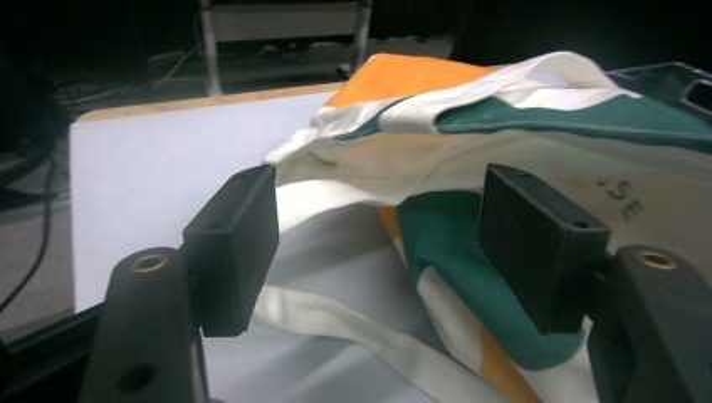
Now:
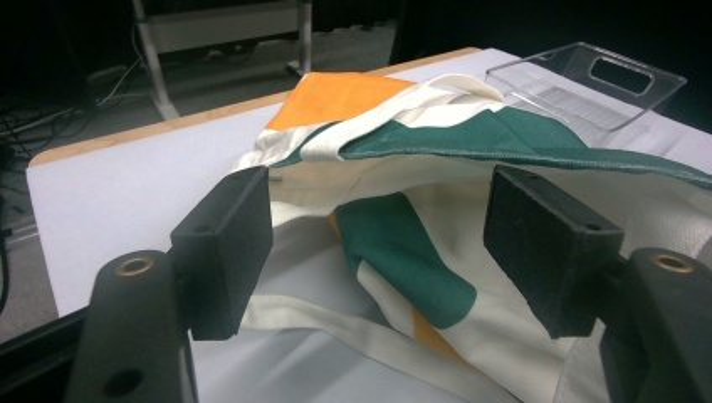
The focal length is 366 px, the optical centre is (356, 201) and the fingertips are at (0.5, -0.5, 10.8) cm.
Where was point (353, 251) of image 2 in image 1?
[418, 254]
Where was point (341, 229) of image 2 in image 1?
[403, 227]
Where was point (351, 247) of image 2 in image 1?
[416, 249]
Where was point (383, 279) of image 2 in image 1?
[454, 294]
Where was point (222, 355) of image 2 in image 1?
[244, 355]
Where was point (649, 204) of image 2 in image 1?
out of view
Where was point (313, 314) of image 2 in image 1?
[353, 324]
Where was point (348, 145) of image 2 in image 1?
[444, 115]
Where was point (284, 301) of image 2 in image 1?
[323, 303]
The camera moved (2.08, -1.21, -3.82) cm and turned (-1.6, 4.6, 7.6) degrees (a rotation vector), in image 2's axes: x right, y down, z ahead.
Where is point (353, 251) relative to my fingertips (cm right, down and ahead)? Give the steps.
In image 1: (418, 254)
Lens distortion: small
With the camera's turn undone = (418, 254) rotated by (1.6, -4.6, -7.6) degrees = (394, 237)
Disparity in x = 394 − 353 = 41 px
Pixels from centre = 394 − 356 = 38 px
Depth = (focal length × move right − pixels from centre × move ahead) / disparity = (366 × 2.08 − 38 × (-3.82)) / 41 = (761.28 − (-145.16)) / 41 = 906.44 / 41 = 22.1 cm
Right of the camera = (x − centre x) × depth / focal length = (353 − 356) × 22.1 / 366 = -0.2 cm
Down from the camera = (y − centre y) × depth / focal length = (251 − 201) × 22.1 / 366 = 3.0 cm
Offset = (right, down, depth) − fingertips = (-0.2, 3.0, 22.1) − (0.5, -0.5, 10.8) = (-0.7, 3.5, 11.3) cm
Between the fingers? no
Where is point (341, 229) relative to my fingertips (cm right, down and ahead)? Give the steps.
In image 1: (403, 227)
Lens distortion: small
With the camera's turn undone = (403, 227) rotated by (1.6, -4.6, -7.6) degrees = (376, 212)
Disparity in x = 376 − 341 = 35 px
Pixels from centre = 376 − 356 = 20 px
Depth = (focal length × move right − pixels from centre × move ahead) / disparity = (366 × 2.08 − 20 × (-3.82)) / 35 = (761.28 − (-76.4)) / 35 = 837.68 / 35 = 23.9 cm
Right of the camera = (x − centre x) × depth / focal length = (341 − 356) × 23.9 / 366 = -1.0 cm
Down from the camera = (y − centre y) × depth / focal length = (229 − 201) × 23.9 / 366 = 1.8 cm
Offset = (right, down, depth) − fingertips = (-1.0, 1.8, 23.9) − (0.5, -0.5, 10.8) = (-1.5, 2.3, 13.1) cm
Between the fingers? no
